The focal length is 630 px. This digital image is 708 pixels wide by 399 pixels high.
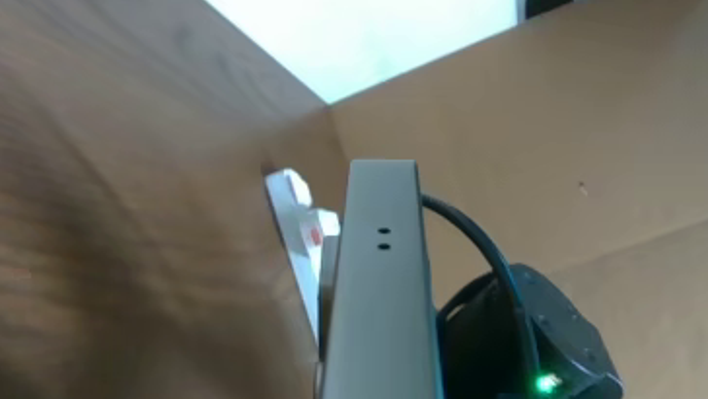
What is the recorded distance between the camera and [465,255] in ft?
3.408

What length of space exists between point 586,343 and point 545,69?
2.858ft

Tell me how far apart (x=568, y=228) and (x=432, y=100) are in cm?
32.0

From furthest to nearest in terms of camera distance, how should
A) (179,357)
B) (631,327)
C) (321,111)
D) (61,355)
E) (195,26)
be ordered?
1. (321,111)
2. (631,327)
3. (195,26)
4. (179,357)
5. (61,355)

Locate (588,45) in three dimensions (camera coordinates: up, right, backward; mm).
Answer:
(250, 384, -1031)

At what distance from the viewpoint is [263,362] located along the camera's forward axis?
54.4cm

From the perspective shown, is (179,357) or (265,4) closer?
(179,357)

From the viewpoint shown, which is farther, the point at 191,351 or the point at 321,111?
the point at 321,111

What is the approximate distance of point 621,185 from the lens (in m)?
0.980

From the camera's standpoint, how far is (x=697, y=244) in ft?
3.061

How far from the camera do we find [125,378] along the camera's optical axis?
14.47 inches

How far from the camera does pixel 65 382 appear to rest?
0.321m

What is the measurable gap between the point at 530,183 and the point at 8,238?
2.758ft

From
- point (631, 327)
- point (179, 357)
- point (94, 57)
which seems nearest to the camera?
point (179, 357)

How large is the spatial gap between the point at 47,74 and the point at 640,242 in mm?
853

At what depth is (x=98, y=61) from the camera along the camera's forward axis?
0.475m

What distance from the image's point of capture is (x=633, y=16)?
1015 millimetres

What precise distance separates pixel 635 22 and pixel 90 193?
35.82 inches

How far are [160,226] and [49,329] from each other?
0.150 metres

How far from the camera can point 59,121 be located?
404 mm

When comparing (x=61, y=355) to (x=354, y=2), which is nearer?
(x=61, y=355)

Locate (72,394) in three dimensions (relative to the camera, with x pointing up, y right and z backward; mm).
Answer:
(-100, -143, -324)

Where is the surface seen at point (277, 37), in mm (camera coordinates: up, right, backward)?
(220, -104, -895)
